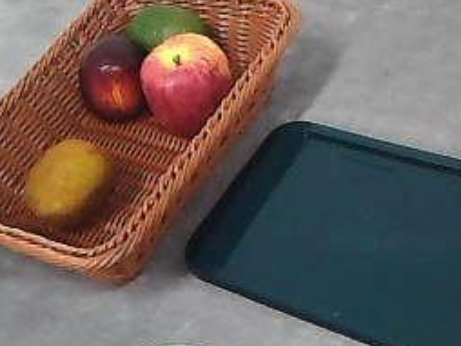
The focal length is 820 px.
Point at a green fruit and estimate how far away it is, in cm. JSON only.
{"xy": [155, 24], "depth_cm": 66.5}
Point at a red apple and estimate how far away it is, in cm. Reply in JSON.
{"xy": [184, 69], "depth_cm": 60.7}
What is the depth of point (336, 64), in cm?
68.7
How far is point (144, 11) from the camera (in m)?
0.683
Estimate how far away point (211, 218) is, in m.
0.606
